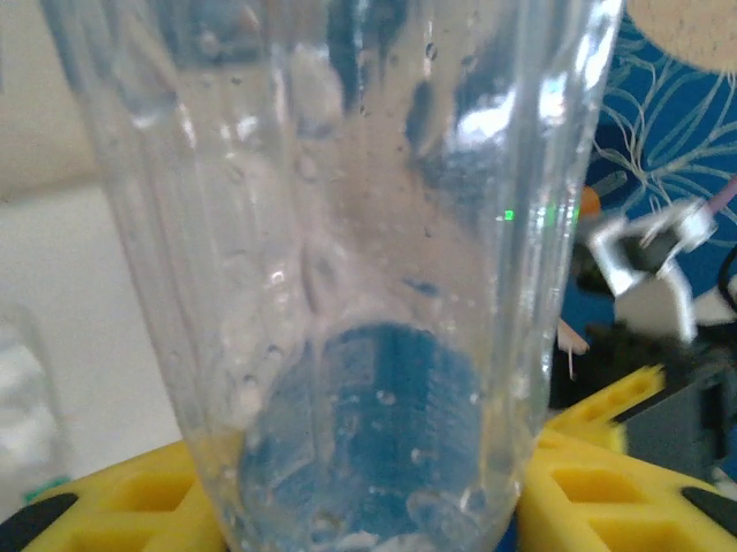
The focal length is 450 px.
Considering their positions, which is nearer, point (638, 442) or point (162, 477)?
point (162, 477)

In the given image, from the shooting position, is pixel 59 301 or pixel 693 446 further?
pixel 59 301

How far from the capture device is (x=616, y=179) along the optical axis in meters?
0.56

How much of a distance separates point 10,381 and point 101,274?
0.14 m

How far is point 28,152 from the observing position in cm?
48.2

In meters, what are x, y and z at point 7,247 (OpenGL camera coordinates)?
(-0.372, 0.028, -0.460)

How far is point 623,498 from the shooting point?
67 mm

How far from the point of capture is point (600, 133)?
0.55 meters

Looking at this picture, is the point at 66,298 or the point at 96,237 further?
the point at 96,237

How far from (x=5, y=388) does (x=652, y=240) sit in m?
0.50

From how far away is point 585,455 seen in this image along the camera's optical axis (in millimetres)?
73

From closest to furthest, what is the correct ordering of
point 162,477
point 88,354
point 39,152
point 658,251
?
point 162,477 < point 658,251 < point 88,354 < point 39,152

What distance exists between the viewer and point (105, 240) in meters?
0.52

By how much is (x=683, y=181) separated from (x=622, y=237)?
388 mm

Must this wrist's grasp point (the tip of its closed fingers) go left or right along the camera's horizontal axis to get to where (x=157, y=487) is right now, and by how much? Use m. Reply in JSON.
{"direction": "left", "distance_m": 0.035}

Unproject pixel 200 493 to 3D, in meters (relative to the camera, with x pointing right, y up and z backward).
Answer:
(-0.024, -0.032, -0.065)

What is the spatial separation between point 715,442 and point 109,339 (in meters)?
0.49

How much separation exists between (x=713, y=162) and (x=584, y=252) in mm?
387

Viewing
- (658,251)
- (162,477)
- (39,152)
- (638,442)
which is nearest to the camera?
(162,477)

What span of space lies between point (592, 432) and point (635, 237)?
10.9 cm

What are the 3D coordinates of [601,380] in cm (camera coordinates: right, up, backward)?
(14.1, -6.4, -27.3)

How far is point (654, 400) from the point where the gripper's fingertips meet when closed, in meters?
0.15

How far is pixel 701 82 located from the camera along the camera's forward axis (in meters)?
0.48

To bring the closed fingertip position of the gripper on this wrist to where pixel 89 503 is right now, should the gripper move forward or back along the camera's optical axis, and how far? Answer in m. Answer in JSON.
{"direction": "back", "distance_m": 0.032}

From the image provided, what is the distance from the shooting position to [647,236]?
0.761 ft

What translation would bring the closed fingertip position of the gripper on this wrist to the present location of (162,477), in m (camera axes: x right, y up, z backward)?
(-0.034, 0.003, 0.023)

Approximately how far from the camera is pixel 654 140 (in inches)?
20.73
